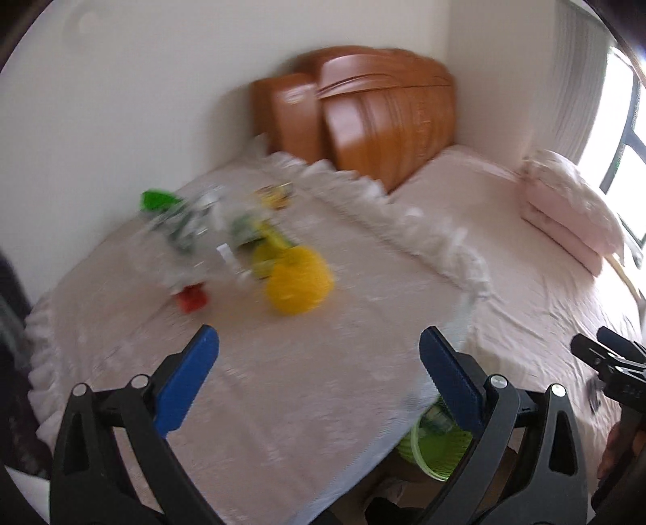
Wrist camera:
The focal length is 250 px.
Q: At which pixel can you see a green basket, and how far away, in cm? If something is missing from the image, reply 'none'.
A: x=434, y=454, 53.3cm
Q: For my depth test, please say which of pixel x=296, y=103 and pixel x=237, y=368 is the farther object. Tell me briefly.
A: Ranking pixel x=296, y=103 and pixel x=237, y=368 by depth, the farther comes out as pixel x=296, y=103.
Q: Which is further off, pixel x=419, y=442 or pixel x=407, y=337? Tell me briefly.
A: Measured from the camera, the farther of pixel x=419, y=442 and pixel x=407, y=337 is pixel x=419, y=442.
